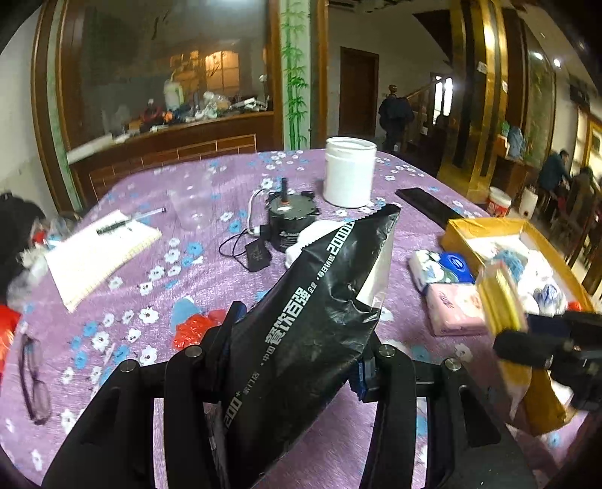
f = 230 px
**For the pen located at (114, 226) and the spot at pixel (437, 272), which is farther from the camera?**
pen located at (114, 226)

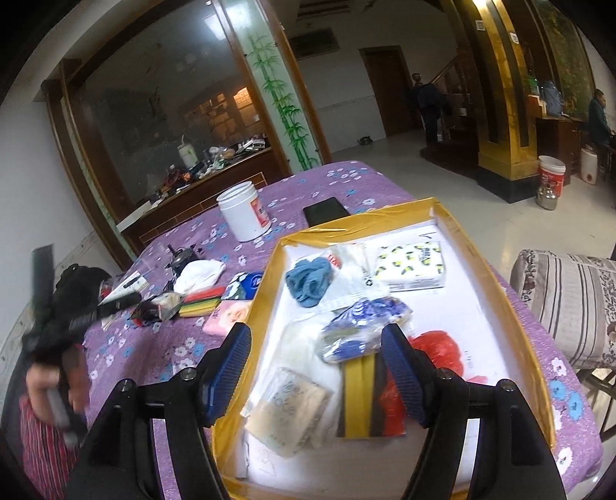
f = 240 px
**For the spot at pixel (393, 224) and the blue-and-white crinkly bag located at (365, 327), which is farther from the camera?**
spot at pixel (393, 224)

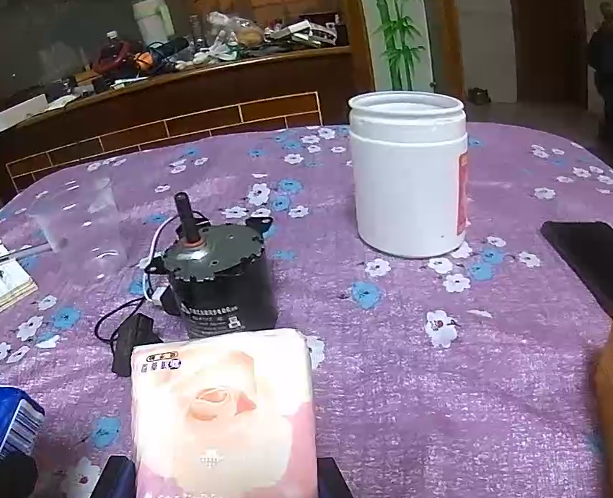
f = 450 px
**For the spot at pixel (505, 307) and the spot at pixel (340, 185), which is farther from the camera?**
spot at pixel (340, 185)

